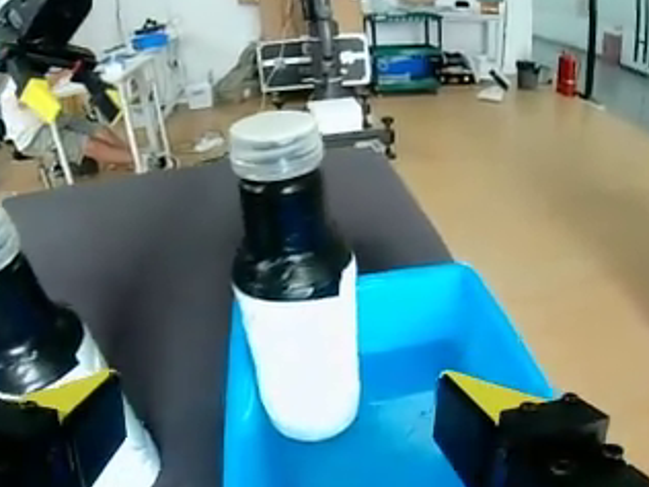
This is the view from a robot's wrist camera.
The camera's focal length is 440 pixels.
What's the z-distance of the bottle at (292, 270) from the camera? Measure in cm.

approximately 20 centimeters

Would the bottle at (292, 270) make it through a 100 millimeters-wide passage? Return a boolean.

true

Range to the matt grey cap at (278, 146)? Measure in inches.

approximately 7 inches

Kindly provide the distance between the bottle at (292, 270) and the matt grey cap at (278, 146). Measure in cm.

approximately 6 centimeters

